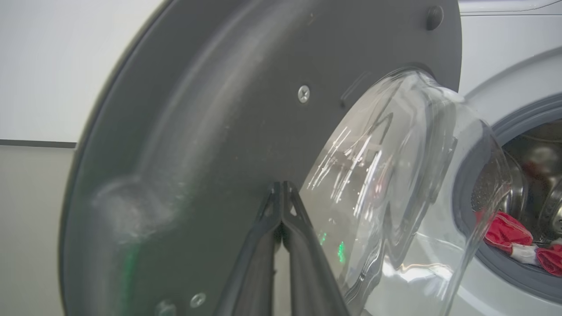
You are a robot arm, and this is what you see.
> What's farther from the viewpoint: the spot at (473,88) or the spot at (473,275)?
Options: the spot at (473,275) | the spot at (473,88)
the spot at (473,275)
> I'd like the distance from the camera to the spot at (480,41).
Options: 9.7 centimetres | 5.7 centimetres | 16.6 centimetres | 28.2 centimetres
28.2 centimetres
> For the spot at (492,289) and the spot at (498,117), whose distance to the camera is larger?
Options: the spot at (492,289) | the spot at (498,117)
the spot at (492,289)
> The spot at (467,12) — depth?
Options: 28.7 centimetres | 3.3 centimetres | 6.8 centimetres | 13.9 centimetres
28.7 centimetres
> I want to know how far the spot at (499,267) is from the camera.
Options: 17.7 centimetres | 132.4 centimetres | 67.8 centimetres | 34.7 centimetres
34.7 centimetres
